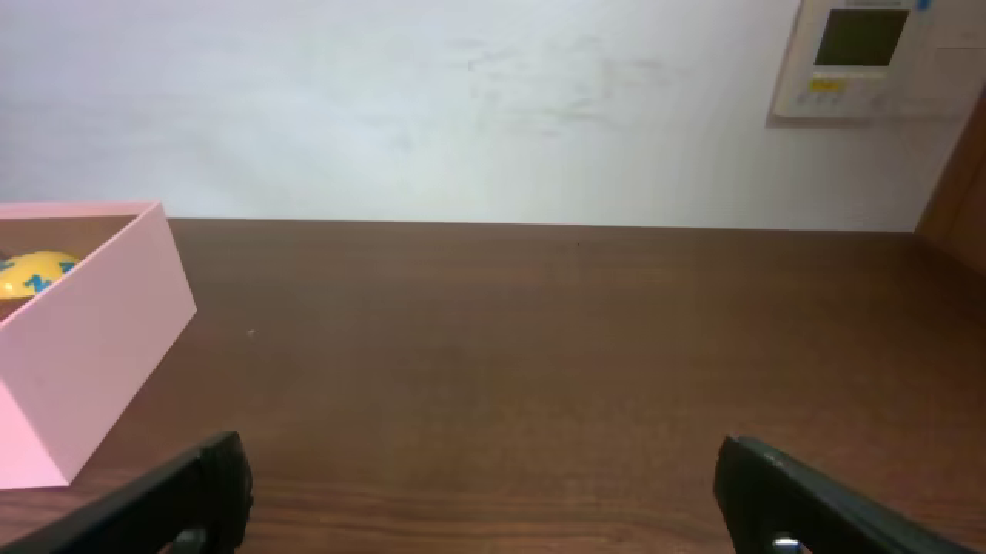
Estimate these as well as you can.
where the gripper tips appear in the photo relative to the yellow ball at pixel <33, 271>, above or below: below
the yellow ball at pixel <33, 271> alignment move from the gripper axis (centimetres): left: 33.4, down: 7.6
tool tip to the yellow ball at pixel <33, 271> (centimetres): 42.7
